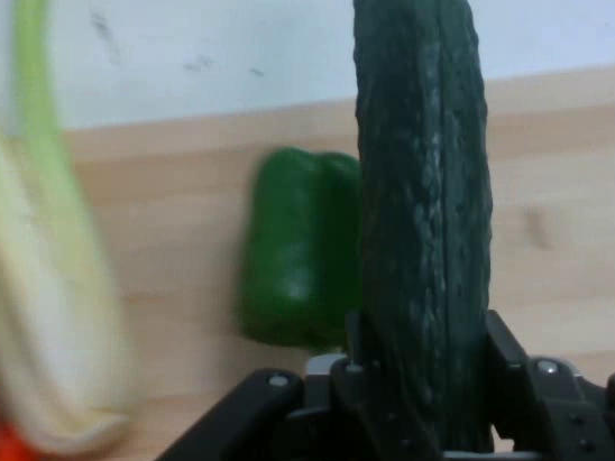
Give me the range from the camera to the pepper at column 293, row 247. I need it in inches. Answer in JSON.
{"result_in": 10.0}

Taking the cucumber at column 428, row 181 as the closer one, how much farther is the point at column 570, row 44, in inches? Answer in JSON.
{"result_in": 7.8}

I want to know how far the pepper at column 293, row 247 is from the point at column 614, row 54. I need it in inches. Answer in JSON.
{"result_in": 8.2}

